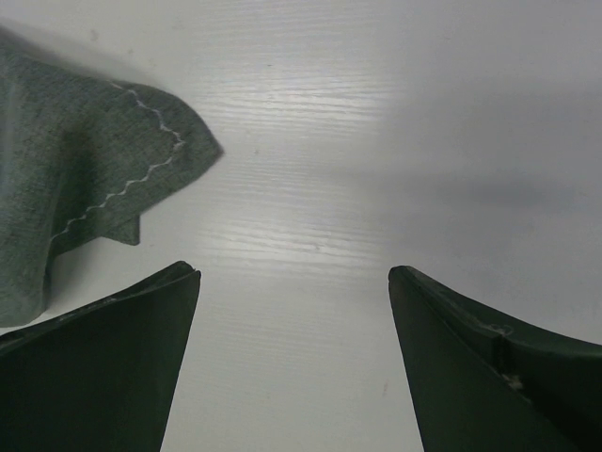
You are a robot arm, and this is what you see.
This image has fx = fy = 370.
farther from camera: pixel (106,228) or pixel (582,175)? pixel (106,228)
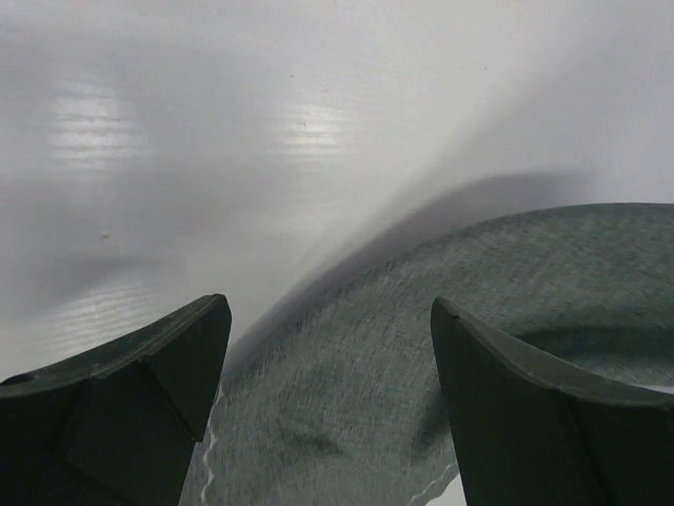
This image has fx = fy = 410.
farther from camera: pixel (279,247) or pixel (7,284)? pixel (279,247)
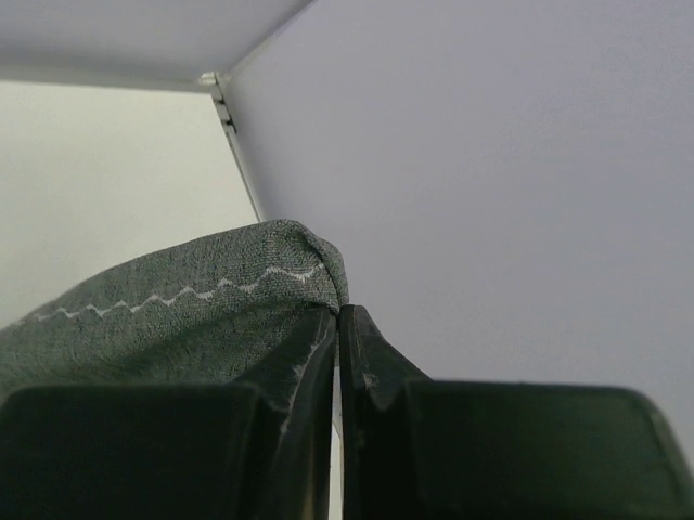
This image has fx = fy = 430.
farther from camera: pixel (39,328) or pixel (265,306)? pixel (39,328)
